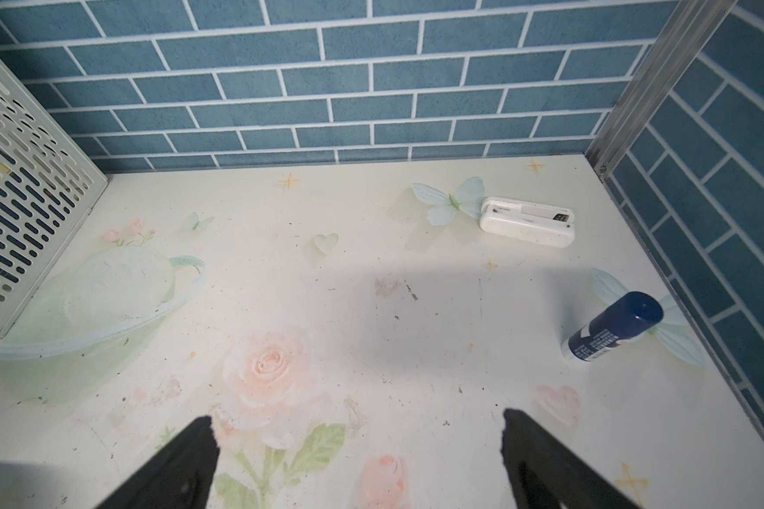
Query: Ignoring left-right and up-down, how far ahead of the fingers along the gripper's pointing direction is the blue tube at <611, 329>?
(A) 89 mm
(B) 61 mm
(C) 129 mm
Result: (C)
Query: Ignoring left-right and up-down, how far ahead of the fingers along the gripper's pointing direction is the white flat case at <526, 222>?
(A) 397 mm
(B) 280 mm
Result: (B)
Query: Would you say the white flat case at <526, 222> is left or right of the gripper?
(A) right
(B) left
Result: (A)
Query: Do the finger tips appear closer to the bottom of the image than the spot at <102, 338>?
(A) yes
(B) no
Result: (A)
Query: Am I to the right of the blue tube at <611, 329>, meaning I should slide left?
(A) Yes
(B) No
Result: (B)
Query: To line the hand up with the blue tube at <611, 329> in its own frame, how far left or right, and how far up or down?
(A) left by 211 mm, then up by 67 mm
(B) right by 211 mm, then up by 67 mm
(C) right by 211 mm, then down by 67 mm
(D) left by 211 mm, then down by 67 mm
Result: (C)
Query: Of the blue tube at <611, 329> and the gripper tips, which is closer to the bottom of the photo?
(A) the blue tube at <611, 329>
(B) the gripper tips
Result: (B)
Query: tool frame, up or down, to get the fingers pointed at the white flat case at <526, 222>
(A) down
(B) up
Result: (A)
